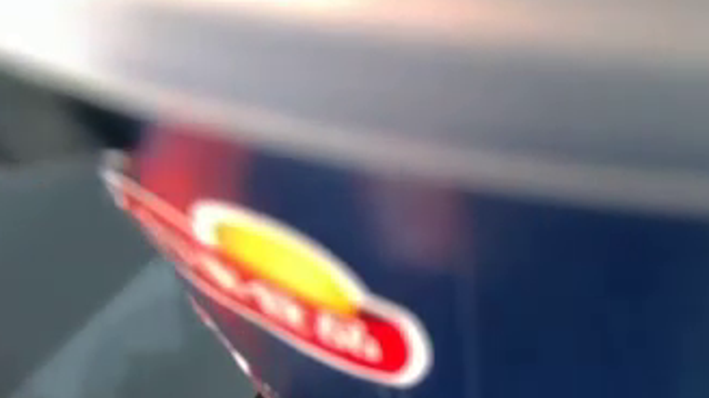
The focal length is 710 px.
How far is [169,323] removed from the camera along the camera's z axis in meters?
0.305

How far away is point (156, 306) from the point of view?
12.18 inches

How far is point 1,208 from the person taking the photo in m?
0.333

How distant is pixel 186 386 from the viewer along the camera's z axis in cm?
29.0

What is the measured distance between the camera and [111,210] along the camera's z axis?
33.5 centimetres

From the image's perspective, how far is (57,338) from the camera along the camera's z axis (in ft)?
0.985

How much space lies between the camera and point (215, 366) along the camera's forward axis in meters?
0.295
